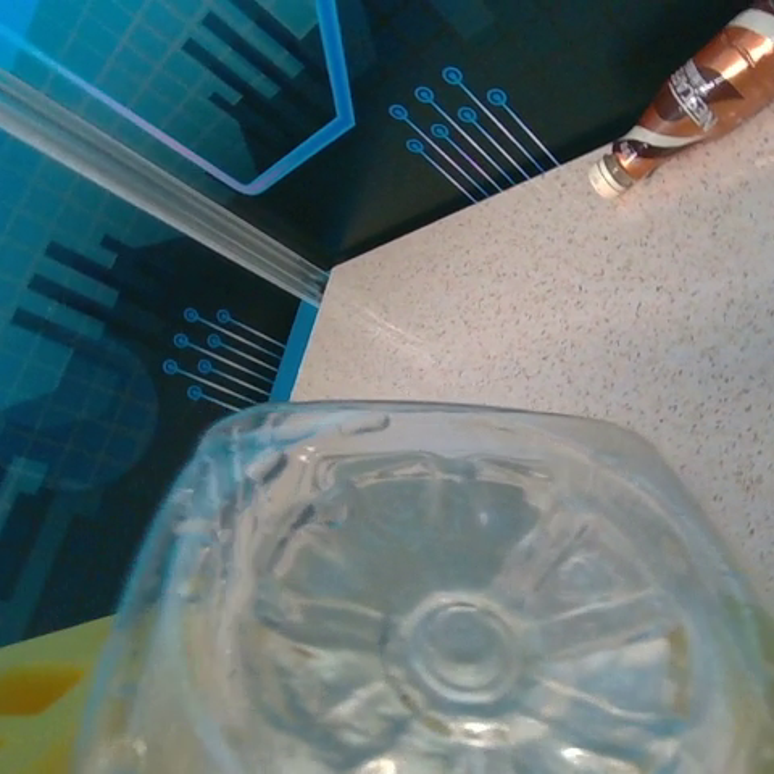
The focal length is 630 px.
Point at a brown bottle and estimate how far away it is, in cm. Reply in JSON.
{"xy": [711, 89], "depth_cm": 42.4}
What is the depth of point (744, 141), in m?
0.45
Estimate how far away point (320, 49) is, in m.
0.55
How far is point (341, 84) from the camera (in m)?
0.58
